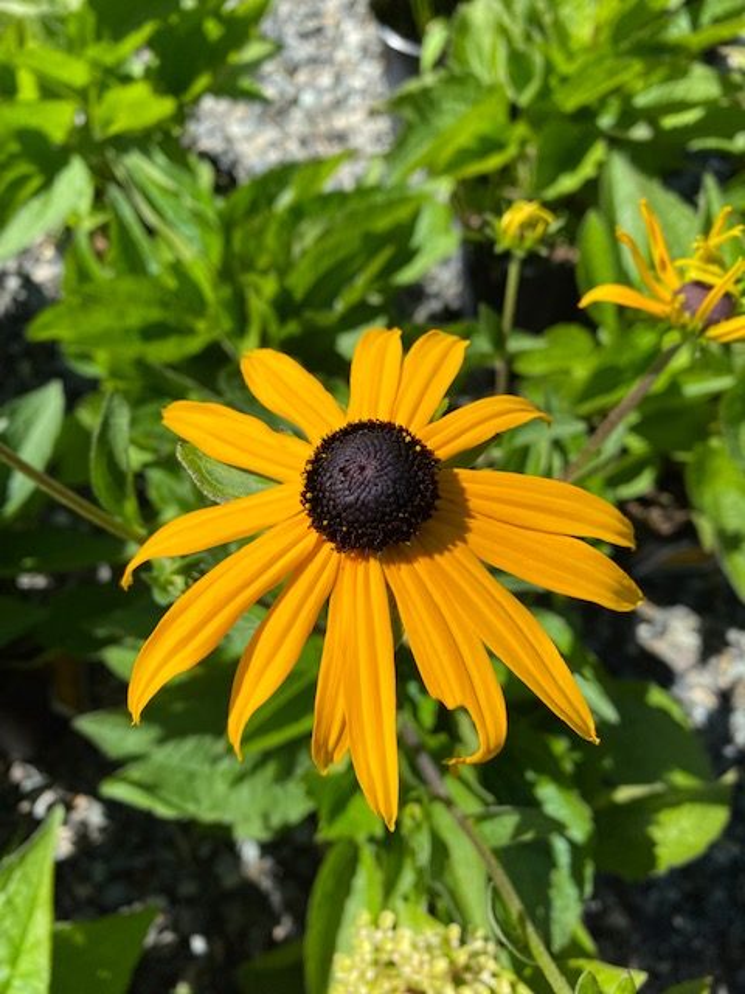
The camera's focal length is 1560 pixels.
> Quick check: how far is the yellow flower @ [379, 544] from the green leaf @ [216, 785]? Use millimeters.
Roughly 102 mm.
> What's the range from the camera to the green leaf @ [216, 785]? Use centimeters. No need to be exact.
Roughly 30 cm.
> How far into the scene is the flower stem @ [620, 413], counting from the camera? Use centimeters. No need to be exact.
Roughly 26 cm.
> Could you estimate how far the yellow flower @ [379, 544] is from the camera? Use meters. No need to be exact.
Roughly 0.22 m.
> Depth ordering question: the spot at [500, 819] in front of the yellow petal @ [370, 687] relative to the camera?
No.
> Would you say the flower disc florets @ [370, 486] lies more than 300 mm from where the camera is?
No.
